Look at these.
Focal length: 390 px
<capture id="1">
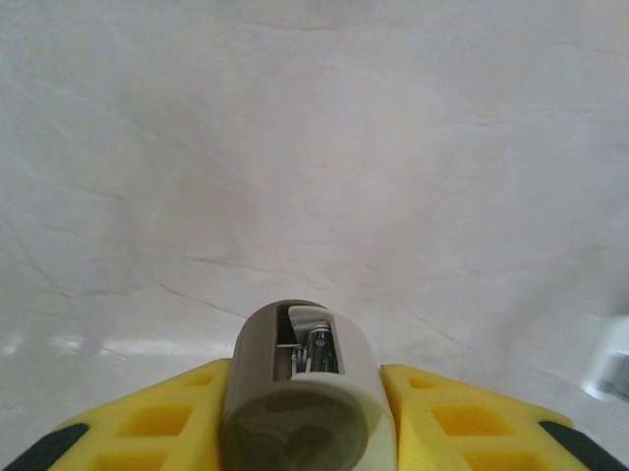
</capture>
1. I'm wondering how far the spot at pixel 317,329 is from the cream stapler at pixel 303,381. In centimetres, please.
1.6 centimetres
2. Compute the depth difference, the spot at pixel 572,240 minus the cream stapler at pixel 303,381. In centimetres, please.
16.0 centimetres
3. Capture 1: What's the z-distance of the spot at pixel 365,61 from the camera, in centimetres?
16.5 centimetres
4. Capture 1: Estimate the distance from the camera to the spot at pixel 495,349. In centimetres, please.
23.6 centimetres
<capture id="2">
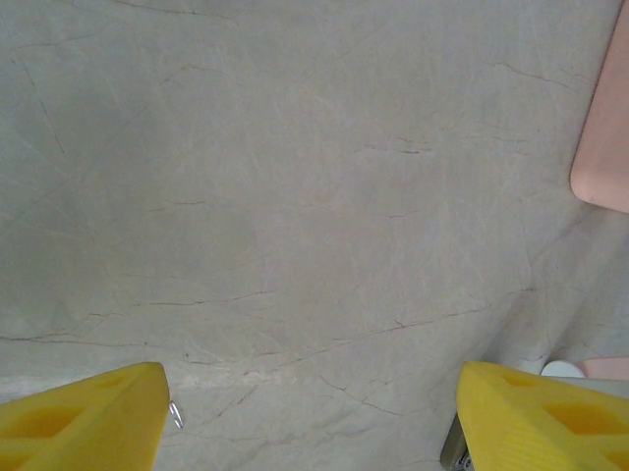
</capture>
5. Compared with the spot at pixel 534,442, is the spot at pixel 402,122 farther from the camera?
yes
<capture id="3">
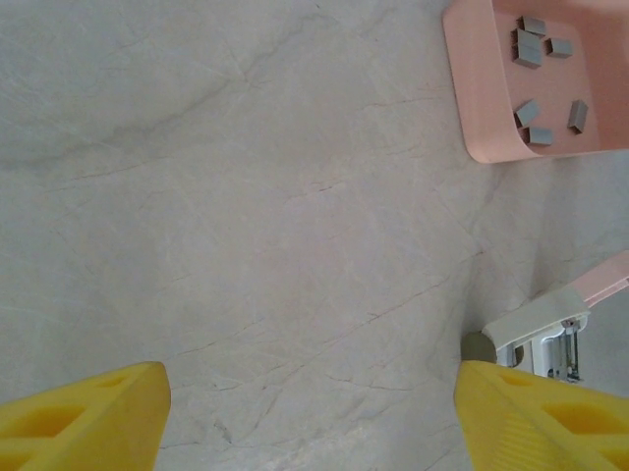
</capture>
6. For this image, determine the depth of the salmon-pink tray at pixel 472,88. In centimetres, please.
25.3 centimetres
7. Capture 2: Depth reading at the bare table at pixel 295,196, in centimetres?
14.0 centimetres
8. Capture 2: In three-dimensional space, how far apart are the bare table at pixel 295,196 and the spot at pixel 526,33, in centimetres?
13.5 centimetres
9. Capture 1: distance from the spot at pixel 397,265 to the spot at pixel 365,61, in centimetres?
9.8 centimetres
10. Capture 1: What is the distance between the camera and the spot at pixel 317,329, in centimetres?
8.7 centimetres
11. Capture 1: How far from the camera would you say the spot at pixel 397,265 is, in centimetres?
19.7 centimetres
